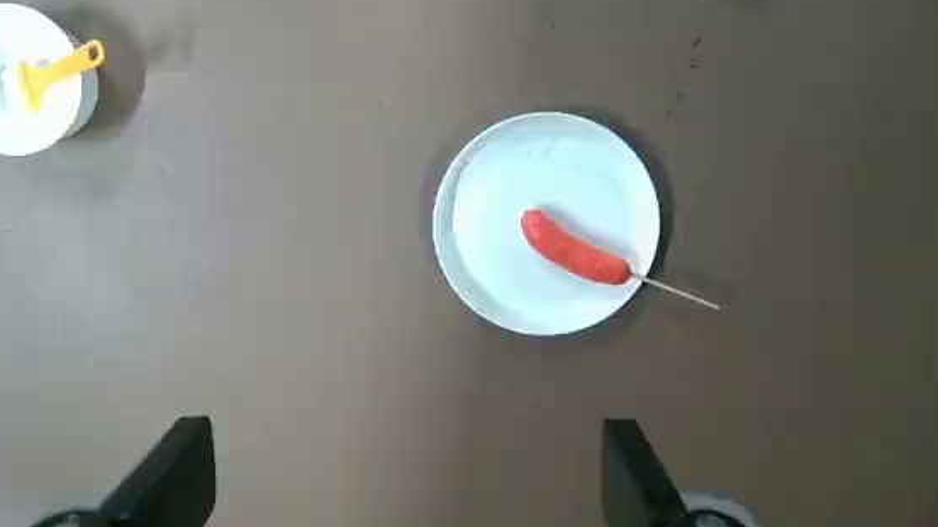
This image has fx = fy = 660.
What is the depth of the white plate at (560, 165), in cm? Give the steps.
Physical size ≈ 18.5 cm
Opposite edges: (433, 223), (658, 223)
Size in pixels = 658 − 433 = 225 px
Depth = focal length × physical size ÷ size in pixels = 660 × 18.5 ÷ 225 = 54.3 cm
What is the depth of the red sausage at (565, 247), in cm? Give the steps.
Physical size ≈ 9.6 cm
Opposite edges: (521, 221), (625, 282)
Size in pixels = √((625 − 521)² + (282 − 221)²) = 121 px
Depth = focal length × physical size ÷ size in pixels = 660 × 9.6 ÷ 121 = 52.4 cm
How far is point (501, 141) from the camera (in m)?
0.540
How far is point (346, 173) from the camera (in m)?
0.553
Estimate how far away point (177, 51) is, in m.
0.548
